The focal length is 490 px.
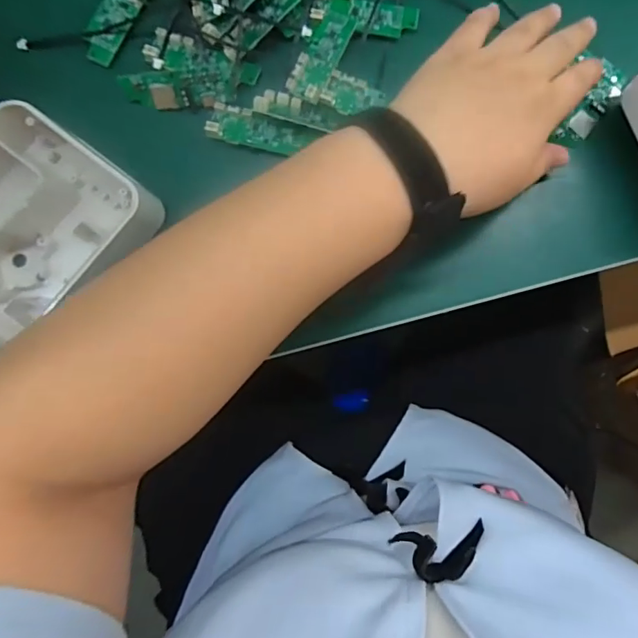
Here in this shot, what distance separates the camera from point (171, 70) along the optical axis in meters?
0.324

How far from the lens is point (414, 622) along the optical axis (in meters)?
0.217

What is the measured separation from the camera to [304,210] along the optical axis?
0.674ft

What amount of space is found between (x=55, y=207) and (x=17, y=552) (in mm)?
200

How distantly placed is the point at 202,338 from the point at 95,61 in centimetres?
23.0

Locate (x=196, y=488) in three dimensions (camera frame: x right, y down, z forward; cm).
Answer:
(-11.4, 16.9, 55.0)

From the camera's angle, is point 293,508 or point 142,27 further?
point 293,508

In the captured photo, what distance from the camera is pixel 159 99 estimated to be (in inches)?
12.98

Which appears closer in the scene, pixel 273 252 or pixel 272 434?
pixel 273 252

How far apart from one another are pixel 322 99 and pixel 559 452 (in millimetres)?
416

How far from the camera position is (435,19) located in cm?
31.0

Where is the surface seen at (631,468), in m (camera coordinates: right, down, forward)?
(0.578, 0.273, 0.816)

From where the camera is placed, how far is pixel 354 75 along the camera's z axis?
0.314 meters

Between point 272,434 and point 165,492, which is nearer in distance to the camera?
point 165,492

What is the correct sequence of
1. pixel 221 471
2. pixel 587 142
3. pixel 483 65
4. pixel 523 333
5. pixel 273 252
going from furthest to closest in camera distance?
1. pixel 221 471
2. pixel 523 333
3. pixel 587 142
4. pixel 483 65
5. pixel 273 252

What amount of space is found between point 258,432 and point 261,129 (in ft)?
1.229

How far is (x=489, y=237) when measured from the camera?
321 mm

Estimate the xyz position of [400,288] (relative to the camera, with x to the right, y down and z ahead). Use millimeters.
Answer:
(60, -23, 328)

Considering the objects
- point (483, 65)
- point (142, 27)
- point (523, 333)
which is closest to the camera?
point (483, 65)

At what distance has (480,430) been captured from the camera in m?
0.432

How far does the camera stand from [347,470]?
0.382 meters

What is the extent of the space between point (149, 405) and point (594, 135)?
1.021 feet

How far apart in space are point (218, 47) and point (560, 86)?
217 millimetres
